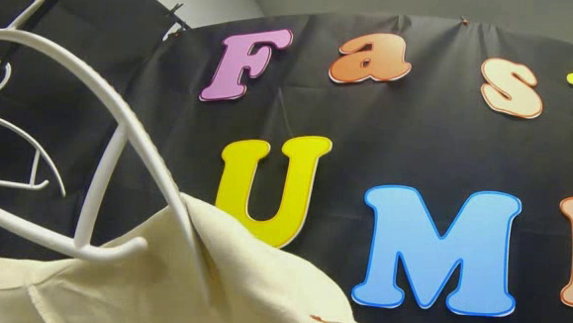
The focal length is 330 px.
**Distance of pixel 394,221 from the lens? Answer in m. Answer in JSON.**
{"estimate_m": 0.64}

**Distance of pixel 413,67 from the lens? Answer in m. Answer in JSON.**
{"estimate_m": 0.82}

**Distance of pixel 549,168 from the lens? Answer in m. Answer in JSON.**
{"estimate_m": 0.57}

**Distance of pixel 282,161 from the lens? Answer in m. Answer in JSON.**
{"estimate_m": 0.80}

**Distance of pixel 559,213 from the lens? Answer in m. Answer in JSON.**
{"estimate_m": 0.52}

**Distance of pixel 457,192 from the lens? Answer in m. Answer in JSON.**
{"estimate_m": 0.62}

